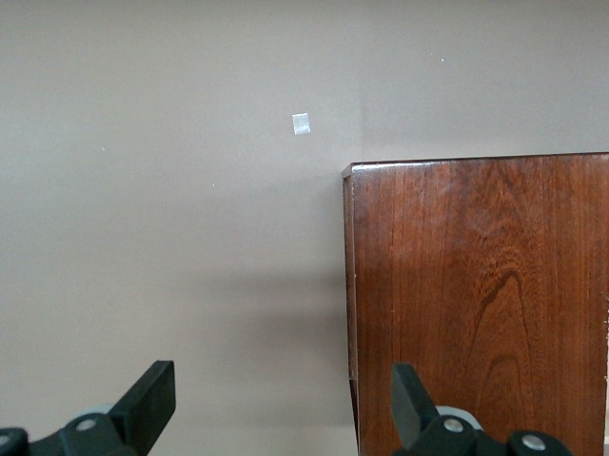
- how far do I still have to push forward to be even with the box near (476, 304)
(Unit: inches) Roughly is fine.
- 8 in
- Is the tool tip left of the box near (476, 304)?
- yes
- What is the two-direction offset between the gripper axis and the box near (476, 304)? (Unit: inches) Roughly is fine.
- right by 7 in, then down by 1 in
